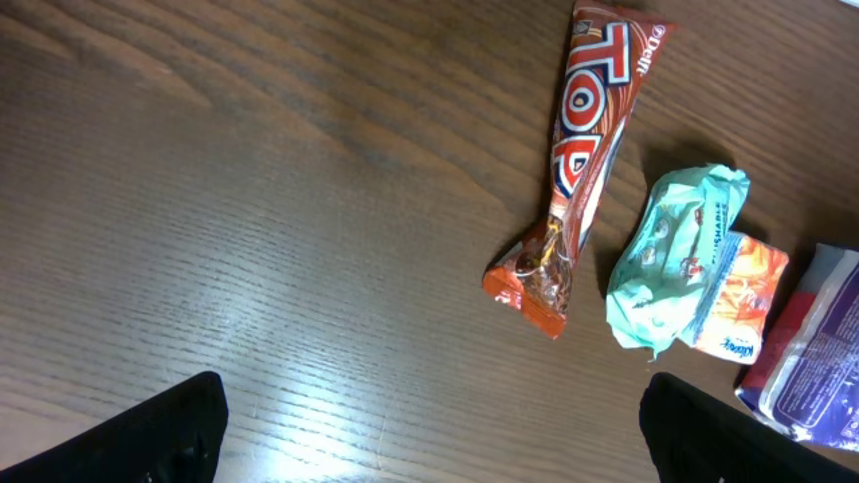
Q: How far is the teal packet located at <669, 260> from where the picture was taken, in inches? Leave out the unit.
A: 10
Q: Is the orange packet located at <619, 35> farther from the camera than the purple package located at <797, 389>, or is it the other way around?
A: purple package
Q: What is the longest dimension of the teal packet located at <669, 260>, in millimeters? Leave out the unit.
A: 113
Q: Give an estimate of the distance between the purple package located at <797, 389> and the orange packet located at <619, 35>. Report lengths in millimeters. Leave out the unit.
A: 243
